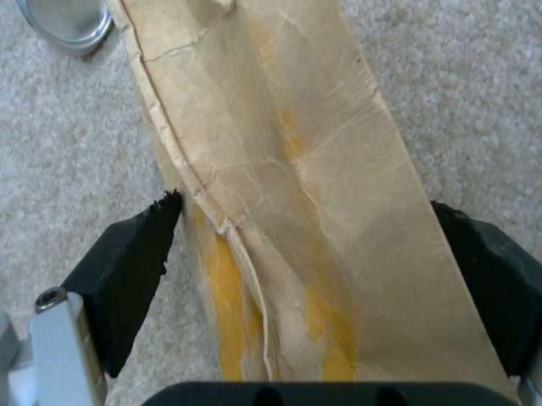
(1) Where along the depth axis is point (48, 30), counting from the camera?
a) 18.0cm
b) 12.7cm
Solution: a
